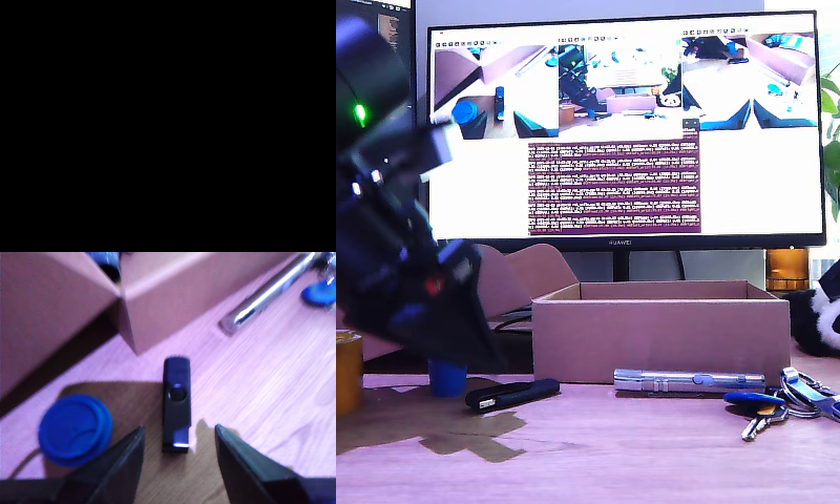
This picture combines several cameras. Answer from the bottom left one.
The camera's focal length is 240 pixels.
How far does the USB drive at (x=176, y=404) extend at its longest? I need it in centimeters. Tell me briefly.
Probably 6.9 cm.
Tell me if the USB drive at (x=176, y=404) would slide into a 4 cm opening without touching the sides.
yep
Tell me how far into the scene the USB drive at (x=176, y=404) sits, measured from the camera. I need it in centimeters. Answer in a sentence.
The camera is 16.0 cm from the USB drive at (x=176, y=404).
